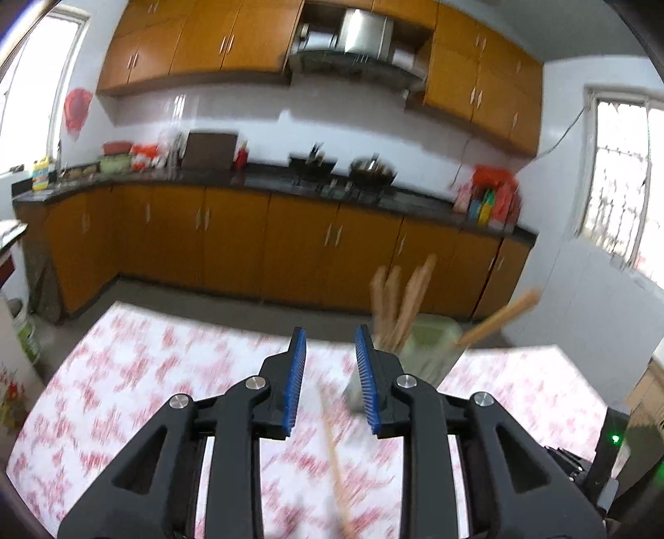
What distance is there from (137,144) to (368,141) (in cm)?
183.8

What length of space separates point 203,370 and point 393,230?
1268 mm

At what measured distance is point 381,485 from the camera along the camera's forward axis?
22.4 cm

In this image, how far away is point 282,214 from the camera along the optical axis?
1.335m

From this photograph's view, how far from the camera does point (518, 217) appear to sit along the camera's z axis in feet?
5.535

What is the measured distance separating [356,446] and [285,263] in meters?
1.246

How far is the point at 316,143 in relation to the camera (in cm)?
168.1

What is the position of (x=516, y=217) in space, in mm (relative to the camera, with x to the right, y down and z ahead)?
(1492, -419, 1638)

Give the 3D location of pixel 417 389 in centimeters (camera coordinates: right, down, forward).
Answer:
(2.6, 3.7, 6.9)

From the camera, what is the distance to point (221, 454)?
43mm

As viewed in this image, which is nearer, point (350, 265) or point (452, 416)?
point (452, 416)

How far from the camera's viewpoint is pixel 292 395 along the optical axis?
73mm

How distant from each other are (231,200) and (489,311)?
1.973 metres

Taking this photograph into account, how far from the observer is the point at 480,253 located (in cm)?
151.1

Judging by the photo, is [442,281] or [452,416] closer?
[452,416]

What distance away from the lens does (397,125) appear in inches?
65.22

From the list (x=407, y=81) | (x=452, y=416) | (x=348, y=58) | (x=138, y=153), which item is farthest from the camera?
(x=138, y=153)

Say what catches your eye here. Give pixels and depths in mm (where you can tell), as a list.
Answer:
- loose chopstick (338,473): 237 mm
- pale green perforated utensil holder (432,353): 272 mm
- green light (614,440)
